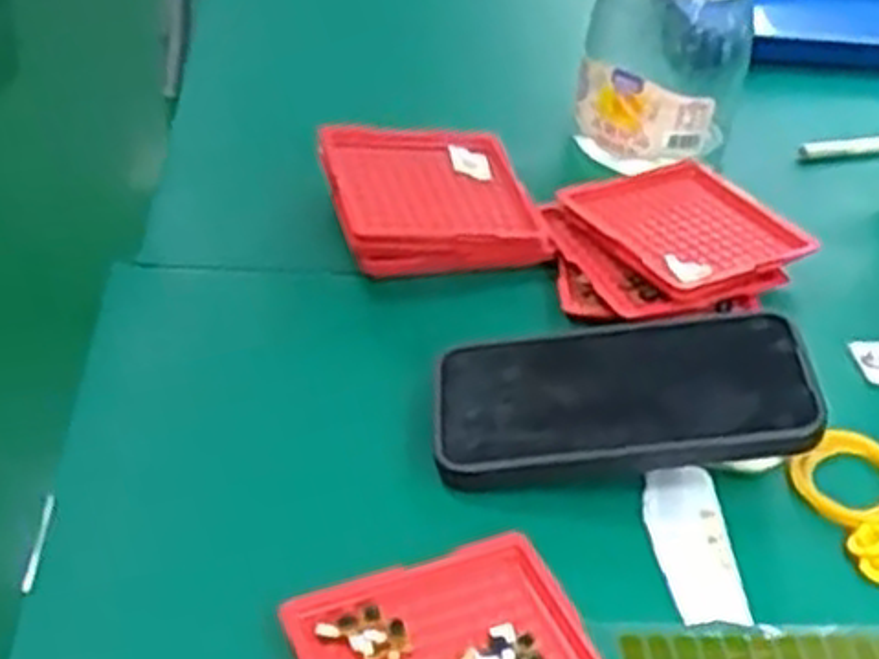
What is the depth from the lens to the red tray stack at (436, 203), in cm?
63.6
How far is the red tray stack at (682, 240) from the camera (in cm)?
62.8
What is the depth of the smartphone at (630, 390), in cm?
52.1
